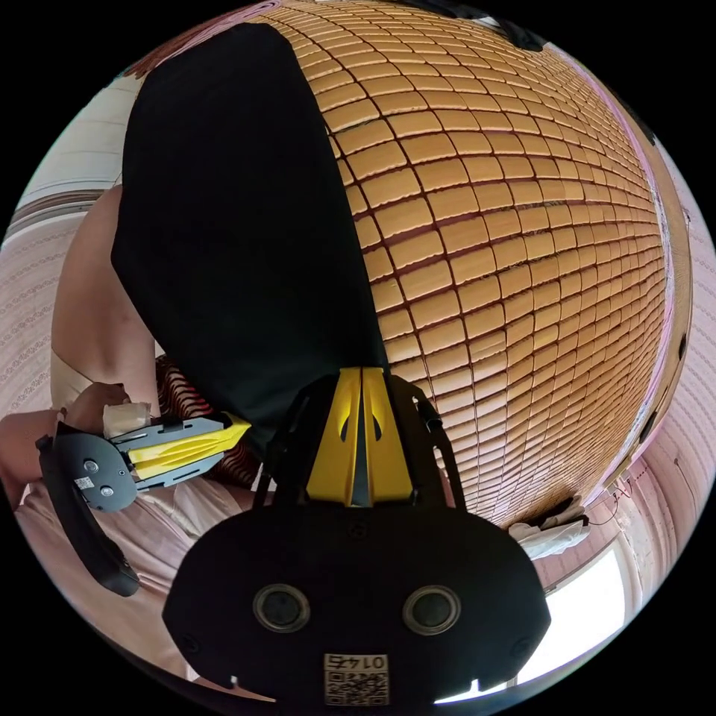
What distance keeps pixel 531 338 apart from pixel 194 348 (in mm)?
346

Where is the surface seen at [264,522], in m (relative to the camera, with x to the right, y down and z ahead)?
(-0.026, 0.042, 0.044)

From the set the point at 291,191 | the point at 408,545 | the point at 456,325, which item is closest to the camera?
the point at 408,545

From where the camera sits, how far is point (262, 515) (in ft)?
0.150

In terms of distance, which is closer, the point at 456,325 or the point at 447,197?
the point at 447,197

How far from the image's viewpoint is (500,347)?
178 millimetres

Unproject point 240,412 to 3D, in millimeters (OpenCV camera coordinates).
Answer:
(-134, 52, 211)

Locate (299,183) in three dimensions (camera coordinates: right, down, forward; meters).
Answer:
(-0.043, -0.129, 0.111)

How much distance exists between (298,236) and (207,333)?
12.1 cm

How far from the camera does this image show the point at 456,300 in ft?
0.521

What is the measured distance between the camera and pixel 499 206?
0.122 meters

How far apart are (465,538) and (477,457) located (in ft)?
0.870

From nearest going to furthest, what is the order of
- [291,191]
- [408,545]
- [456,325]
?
[408,545]
[291,191]
[456,325]

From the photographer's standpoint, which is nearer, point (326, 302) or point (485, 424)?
point (326, 302)

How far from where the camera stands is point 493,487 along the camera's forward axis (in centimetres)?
29.5

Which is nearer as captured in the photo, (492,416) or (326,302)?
(326,302)

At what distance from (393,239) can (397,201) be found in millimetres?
30

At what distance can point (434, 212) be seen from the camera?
12.8 centimetres

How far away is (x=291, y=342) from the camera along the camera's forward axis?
17.1 centimetres

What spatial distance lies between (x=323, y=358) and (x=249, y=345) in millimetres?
68

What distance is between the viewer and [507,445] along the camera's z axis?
245 millimetres

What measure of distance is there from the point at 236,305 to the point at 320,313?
2.89 inches

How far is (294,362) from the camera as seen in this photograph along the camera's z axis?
180mm
